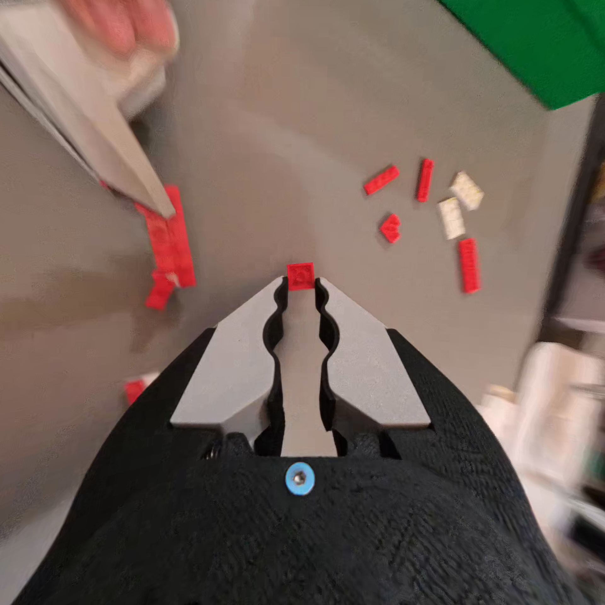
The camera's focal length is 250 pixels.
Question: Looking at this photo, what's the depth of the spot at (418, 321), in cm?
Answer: about 21.7 cm

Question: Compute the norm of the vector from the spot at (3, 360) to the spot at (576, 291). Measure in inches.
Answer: about 19.0 in

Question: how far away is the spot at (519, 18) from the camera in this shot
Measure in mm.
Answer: about 192 mm

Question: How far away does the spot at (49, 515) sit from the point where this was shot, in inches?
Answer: about 5.1 in

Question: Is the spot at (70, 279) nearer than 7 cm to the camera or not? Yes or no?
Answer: no

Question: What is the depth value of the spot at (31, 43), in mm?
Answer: about 67 mm

